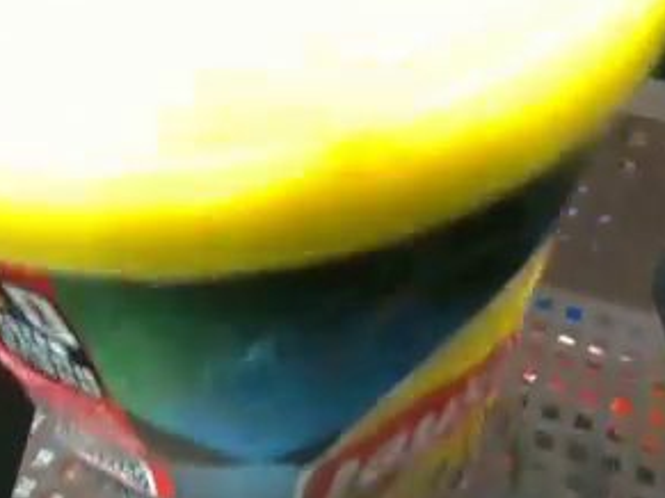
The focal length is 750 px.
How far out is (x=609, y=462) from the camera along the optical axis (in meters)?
0.24

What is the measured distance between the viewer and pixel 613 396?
0.26 meters

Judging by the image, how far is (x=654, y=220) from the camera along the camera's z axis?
0.27 m

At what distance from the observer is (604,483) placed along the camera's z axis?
0.24m

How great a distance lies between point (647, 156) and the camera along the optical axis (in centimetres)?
25.8

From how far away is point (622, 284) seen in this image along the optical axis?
0.28 meters
